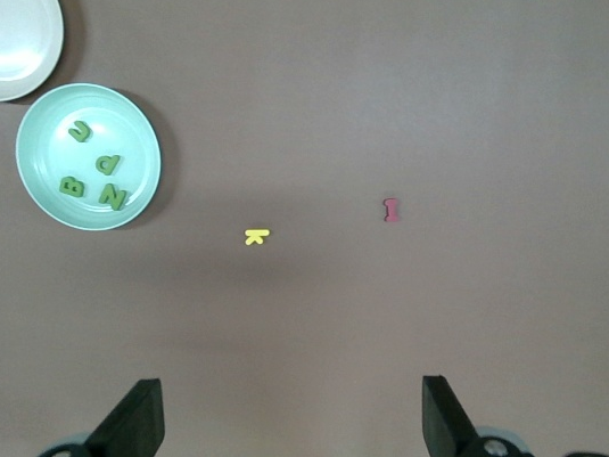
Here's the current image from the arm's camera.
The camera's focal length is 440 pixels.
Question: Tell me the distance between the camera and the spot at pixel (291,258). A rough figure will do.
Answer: 0.64 metres

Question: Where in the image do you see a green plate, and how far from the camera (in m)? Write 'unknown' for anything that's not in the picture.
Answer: (52,131), 0.62 metres

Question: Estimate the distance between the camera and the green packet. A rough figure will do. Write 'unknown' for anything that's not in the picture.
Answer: unknown

